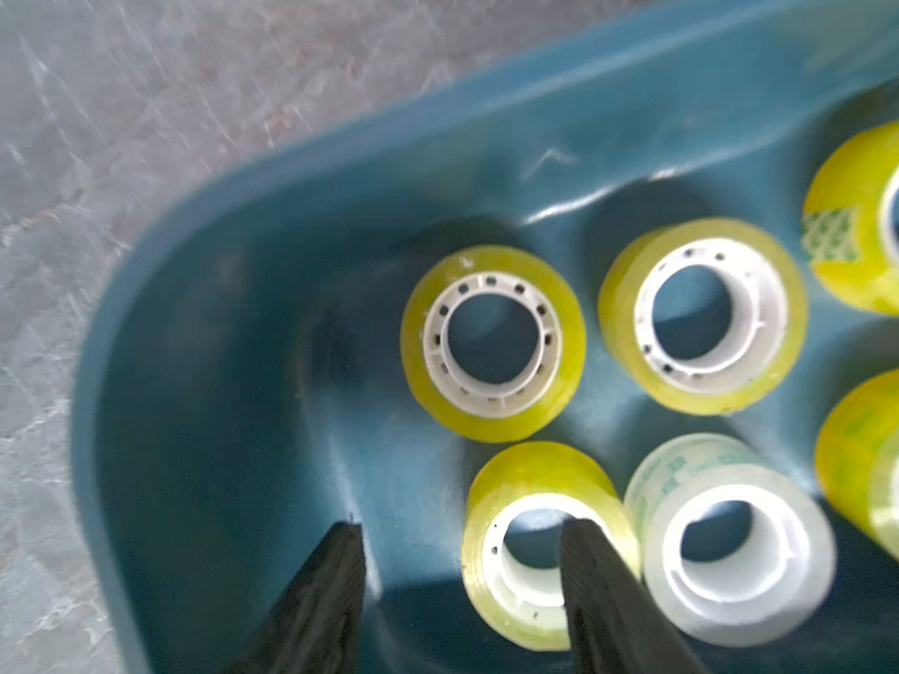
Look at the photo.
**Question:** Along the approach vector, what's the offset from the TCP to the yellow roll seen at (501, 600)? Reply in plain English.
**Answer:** Along the gripper's pointing direction, the yellow roll seen at (501, 600) lies ahead of the fingertips by 1.1 cm.

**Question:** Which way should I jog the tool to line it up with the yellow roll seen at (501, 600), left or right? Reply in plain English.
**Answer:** With respect to the fingers, the yellow roll seen at (501, 600) is located on the right.

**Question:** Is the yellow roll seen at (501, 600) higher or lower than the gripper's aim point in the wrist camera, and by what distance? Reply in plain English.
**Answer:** Aligning the fingers with the yellow roll seen at (501, 600), as seen in the wrist camera, takes a vertical move of 3.6 cm down.

